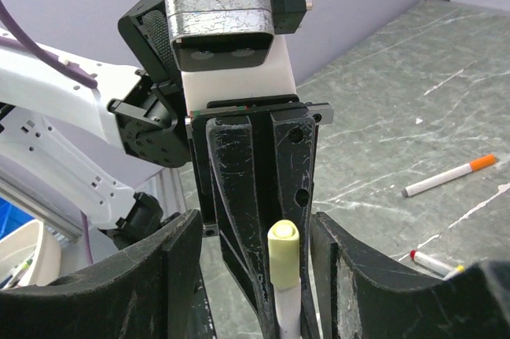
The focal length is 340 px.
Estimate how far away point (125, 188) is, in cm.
51.3
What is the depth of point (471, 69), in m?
0.57
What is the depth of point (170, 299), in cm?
9.4
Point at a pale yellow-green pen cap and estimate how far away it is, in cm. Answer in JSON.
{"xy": [283, 233], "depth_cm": 13.7}
